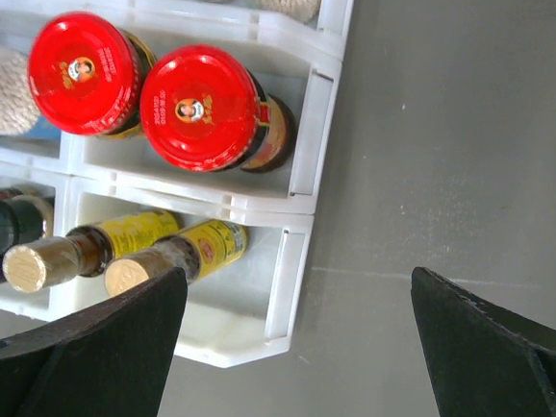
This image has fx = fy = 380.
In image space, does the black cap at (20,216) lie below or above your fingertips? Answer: The black cap at (20,216) appears above the fingertips in the photo.
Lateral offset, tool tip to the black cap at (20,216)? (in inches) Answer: Around 7.9 in to the left.
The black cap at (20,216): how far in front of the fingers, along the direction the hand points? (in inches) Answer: About 3.7 in along the axis.
